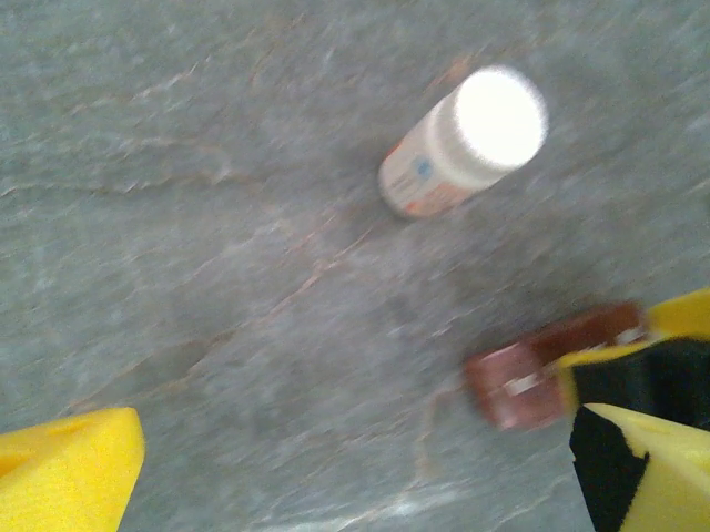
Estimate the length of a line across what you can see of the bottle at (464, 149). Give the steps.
Actual span ≈ 4.1 cm
Endpoints: (430, 110), (494, 184)
Span in the image = sqrt((494 - 430)^2 + (184 - 110)^2) = 98 px
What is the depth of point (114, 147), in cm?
20.5
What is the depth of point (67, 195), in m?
0.20
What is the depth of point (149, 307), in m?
0.20
